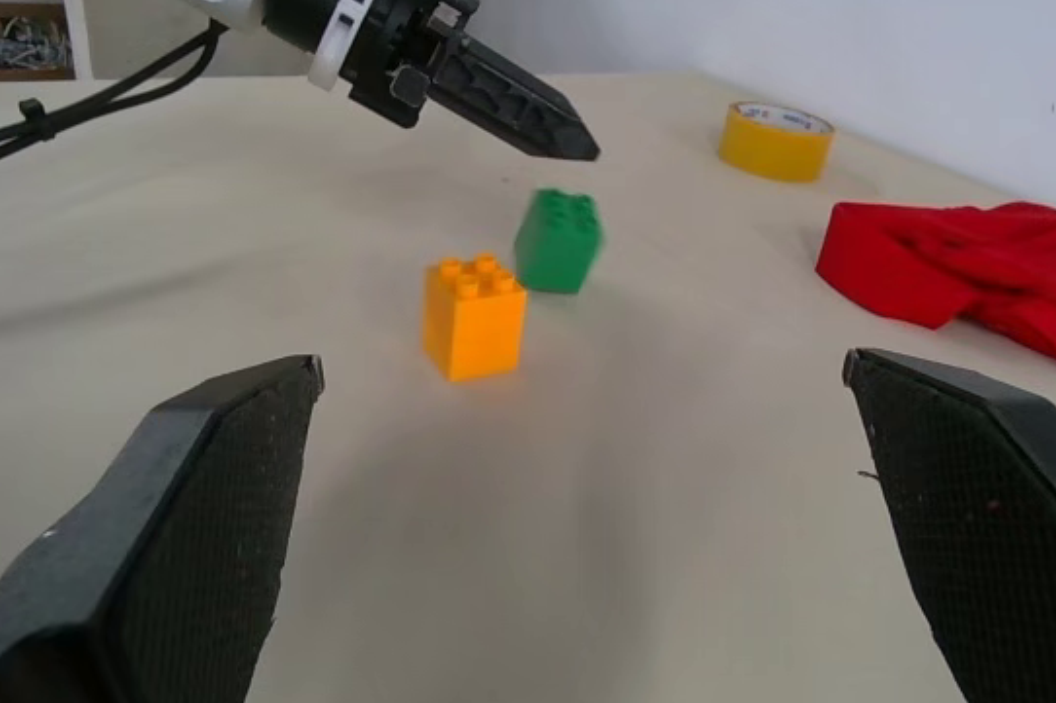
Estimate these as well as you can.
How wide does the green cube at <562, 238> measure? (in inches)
I'd estimate 1.5in.
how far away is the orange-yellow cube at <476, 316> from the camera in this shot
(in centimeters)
30.0cm or so.
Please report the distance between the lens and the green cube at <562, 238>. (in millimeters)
Roughly 336mm.
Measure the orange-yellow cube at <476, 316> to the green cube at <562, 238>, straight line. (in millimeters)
I get 59mm.
